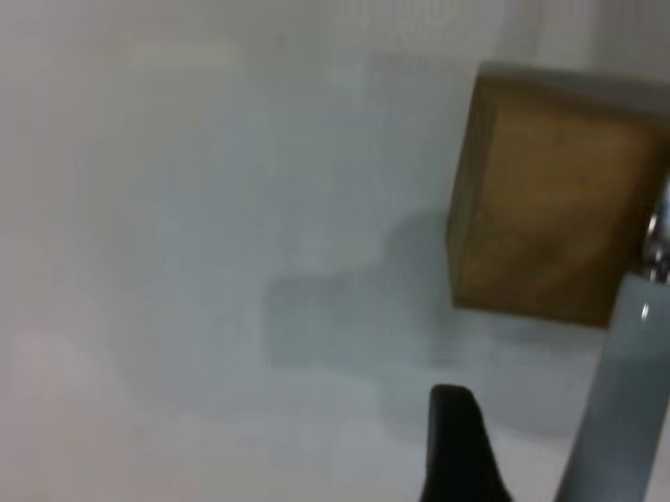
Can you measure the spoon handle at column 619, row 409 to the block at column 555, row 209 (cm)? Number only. 3.3
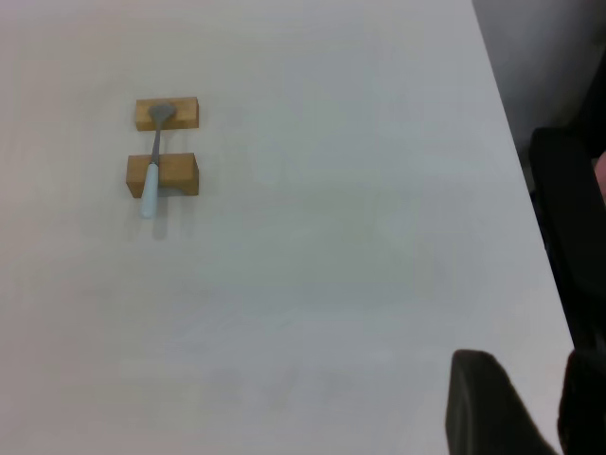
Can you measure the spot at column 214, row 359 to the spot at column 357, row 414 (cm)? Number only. 12.2
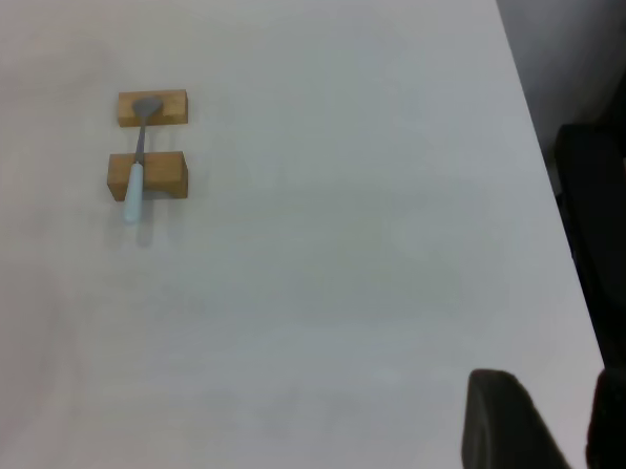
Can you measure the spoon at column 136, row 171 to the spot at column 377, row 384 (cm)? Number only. 24.8
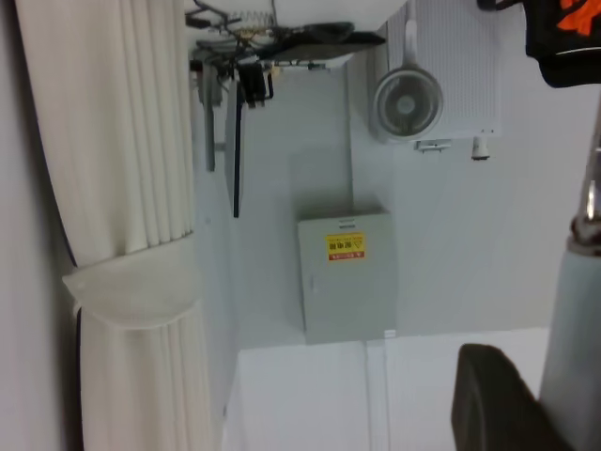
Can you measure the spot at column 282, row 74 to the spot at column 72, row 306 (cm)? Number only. 247.2
